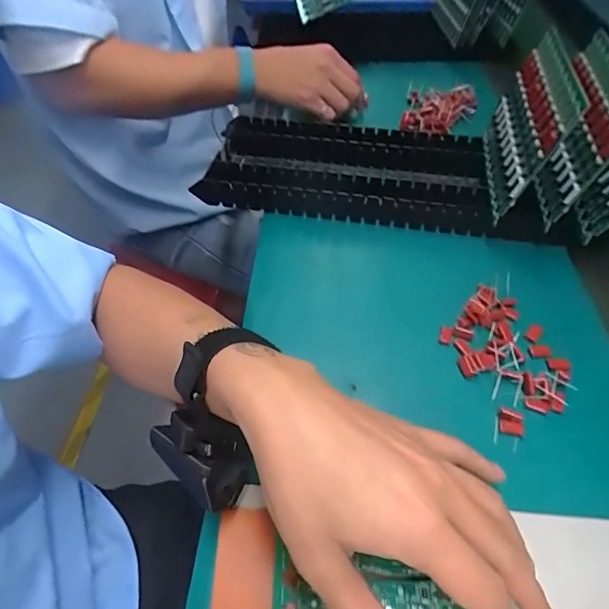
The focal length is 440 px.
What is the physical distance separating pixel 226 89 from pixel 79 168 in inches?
10.83

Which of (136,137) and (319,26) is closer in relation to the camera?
(319,26)

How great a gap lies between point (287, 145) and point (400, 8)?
487 mm

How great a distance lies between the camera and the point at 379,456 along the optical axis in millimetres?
206

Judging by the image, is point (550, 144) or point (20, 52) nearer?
point (550, 144)

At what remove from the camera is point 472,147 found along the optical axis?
1.588 ft

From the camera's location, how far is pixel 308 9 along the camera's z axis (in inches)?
23.50

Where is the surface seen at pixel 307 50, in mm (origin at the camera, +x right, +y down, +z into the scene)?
(4, -304, 528)

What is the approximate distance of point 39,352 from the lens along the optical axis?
0.303m

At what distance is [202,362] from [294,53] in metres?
0.452

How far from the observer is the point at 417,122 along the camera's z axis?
0.561 meters

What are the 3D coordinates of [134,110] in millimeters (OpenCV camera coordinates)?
(-206, -235, 535)

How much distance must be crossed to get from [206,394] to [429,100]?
50.8 centimetres

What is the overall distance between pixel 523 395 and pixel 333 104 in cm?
40.8

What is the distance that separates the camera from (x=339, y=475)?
19.6cm

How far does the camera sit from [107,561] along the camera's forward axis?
407 mm

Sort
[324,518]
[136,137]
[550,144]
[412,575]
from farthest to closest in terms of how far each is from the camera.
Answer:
[136,137] > [550,144] > [412,575] > [324,518]

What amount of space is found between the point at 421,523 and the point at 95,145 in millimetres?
628

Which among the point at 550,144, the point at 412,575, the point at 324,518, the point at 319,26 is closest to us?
the point at 324,518

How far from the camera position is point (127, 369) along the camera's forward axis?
33.0cm

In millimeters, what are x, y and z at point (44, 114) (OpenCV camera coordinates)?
(-346, -253, 589)

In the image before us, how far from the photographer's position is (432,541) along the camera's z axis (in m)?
0.192

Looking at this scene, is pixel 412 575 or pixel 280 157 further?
pixel 280 157
